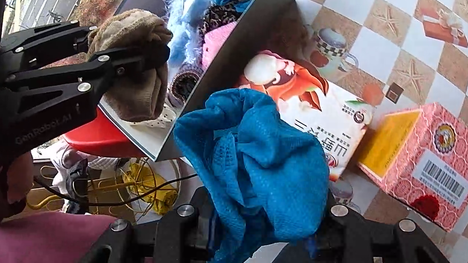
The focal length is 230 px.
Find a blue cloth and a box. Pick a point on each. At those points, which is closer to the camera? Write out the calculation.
Blue cloth: at (262, 170), depth ≈ 7.9 cm
Box: at (421, 155), depth ≈ 12.7 cm
Comparison: 7.9 < 12.7
Closer: blue cloth
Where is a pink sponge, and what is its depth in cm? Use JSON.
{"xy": [217, 36], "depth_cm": 24.7}
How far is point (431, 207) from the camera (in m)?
0.12
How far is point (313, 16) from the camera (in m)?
0.30
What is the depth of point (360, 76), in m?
0.28
